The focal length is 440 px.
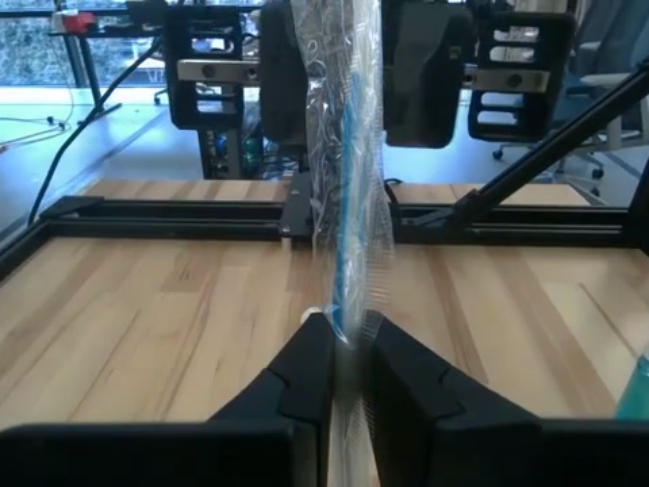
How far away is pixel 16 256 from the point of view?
484 mm

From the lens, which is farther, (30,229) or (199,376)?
(30,229)

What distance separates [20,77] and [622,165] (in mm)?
5076

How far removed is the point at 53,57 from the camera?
397.2 centimetres

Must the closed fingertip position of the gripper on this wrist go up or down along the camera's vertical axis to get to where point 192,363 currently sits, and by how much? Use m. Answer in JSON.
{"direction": "down", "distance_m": 0.081}

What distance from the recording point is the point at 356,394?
90 millimetres

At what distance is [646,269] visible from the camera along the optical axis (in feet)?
1.587

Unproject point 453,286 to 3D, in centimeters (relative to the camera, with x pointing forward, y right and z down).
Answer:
(45.8, 13.3, 4.4)

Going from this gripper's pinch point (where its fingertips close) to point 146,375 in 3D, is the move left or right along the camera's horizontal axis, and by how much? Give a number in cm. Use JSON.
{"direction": "left", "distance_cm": 15.1}

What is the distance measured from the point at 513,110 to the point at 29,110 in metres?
4.829

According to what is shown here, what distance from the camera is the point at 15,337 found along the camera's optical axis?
0.386m

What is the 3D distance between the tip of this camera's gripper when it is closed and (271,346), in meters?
0.284

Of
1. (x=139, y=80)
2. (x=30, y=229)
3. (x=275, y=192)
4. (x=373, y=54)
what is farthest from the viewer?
(x=139, y=80)

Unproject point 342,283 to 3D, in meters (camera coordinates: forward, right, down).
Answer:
(0.094, 0.004, 0.009)

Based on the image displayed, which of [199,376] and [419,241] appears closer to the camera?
[199,376]

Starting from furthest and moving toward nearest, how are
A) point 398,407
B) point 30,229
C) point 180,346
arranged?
point 30,229, point 180,346, point 398,407

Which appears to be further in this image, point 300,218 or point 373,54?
point 300,218

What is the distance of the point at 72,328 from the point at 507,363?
1.279 feet

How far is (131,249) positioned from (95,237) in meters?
0.065

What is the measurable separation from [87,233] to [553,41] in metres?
0.535

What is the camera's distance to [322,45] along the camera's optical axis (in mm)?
107

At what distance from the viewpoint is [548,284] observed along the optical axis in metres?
0.461

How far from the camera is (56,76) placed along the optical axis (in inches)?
159.59

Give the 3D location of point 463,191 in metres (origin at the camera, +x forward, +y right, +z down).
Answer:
(0.641, 0.199, -0.075)

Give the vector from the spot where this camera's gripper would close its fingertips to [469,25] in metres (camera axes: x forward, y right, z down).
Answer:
(0.071, 0.053, -0.109)

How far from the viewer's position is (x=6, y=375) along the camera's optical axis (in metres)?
0.347

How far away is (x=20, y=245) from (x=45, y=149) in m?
3.386
